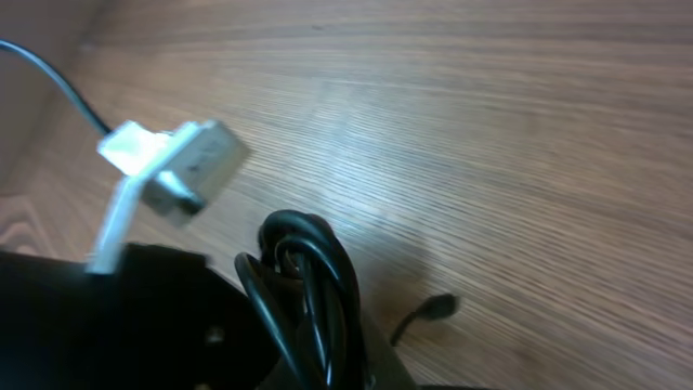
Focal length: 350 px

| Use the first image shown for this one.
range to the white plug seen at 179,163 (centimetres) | 14.1 |
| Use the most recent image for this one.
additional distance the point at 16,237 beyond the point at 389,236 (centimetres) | 28.7 |
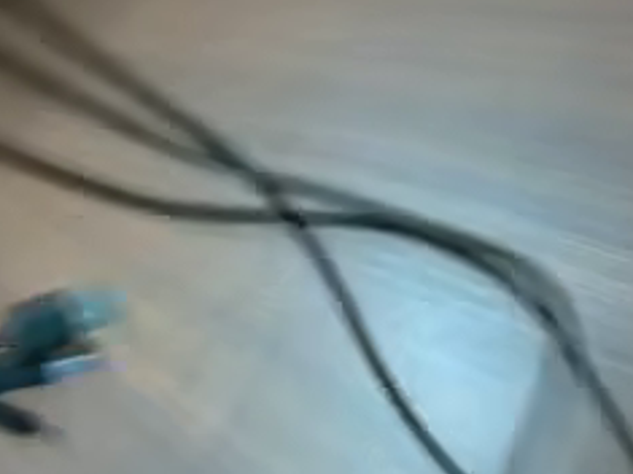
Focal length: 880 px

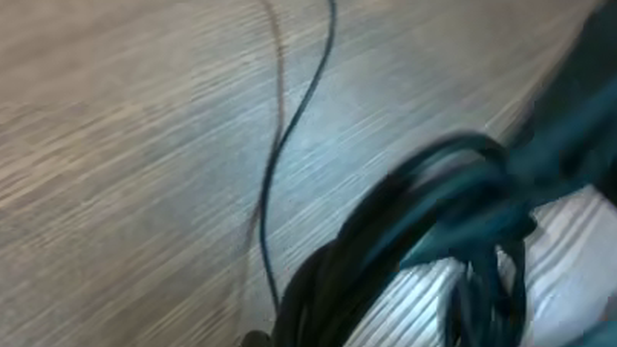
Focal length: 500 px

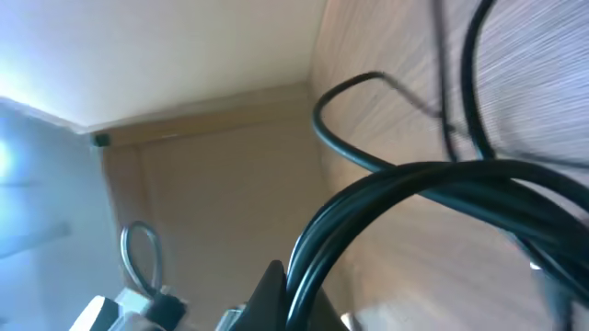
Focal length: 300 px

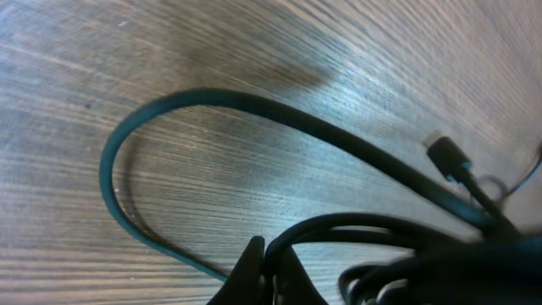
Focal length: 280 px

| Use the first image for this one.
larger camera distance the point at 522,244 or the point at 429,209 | point at 429,209 |
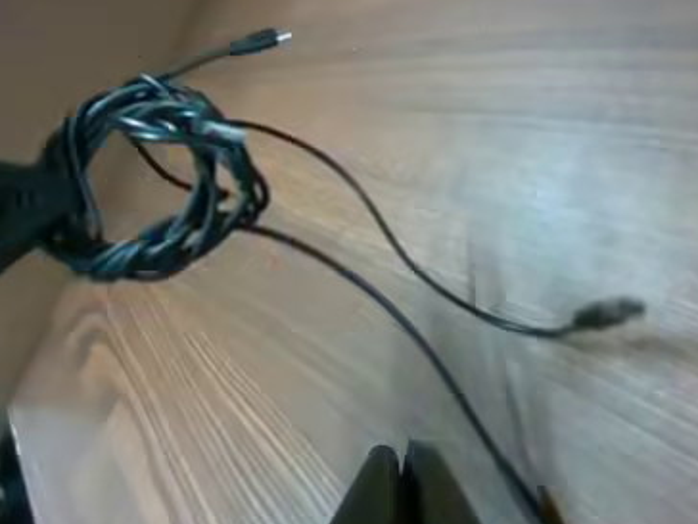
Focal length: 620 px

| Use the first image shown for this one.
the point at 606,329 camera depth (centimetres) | 16.3 |
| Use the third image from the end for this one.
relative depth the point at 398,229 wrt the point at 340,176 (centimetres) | -31.4 |
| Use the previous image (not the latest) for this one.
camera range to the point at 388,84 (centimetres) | 14.4 |
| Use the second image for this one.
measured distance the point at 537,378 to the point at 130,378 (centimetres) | 21.9 |
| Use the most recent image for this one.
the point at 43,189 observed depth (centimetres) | 26.3 |
